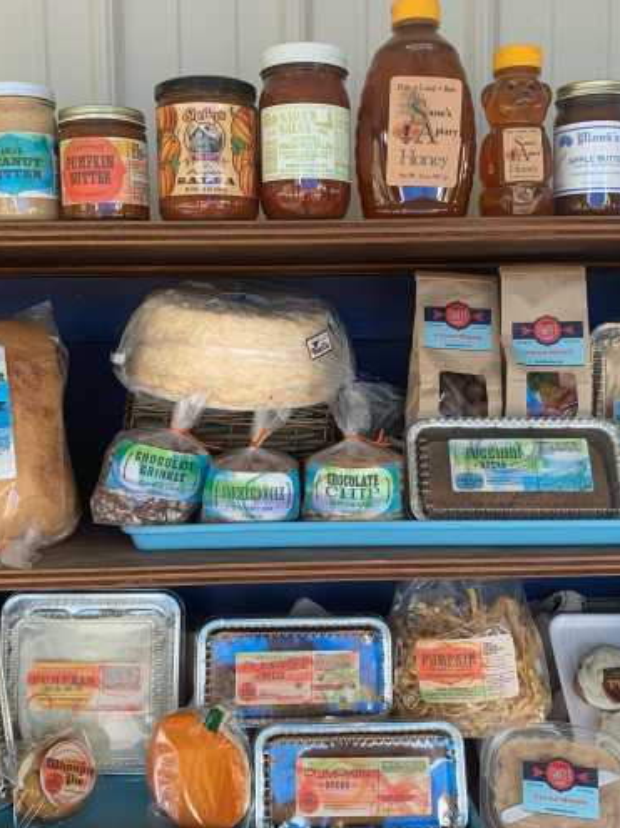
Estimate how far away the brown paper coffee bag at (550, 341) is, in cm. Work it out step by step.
Opposite edges: (542, 265), (548, 418)
Actual span ≈ 19.5 cm
Span in the image = √((548 - 542)² + (418 - 265)²) = 153 px
Focal length ≈ 880 px
Distance = focal length × actual span / span in the image = 880 × 19.5 / 153 = 112.2 cm
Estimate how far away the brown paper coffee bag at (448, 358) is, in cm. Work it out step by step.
Opposite edges: (454, 273), (454, 417)
Actual span ≈ 18.7 cm
Span in the image = 417 - 273 = 144 px
Distance = focal length × actual span / span in the image = 880 × 18.7 / 144 = 114.3 cm
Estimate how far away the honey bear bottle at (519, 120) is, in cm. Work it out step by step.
Opposite edges: (515, 44), (515, 216)
Actual span ≈ 19.8 cm
Span in the image = 216 - 44 = 172 px
Distance = focal length × actual span / span in the image = 880 × 19.8 / 172 = 101.3 cm
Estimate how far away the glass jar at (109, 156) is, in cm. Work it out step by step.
Opposite edges: (103, 105), (103, 219)
Actual span ≈ 12.5 cm
Span in the image = 219 - 105 = 114 px
Distance = focal length × actual span / span in the image = 880 × 12.5 / 114 = 96.5 cm
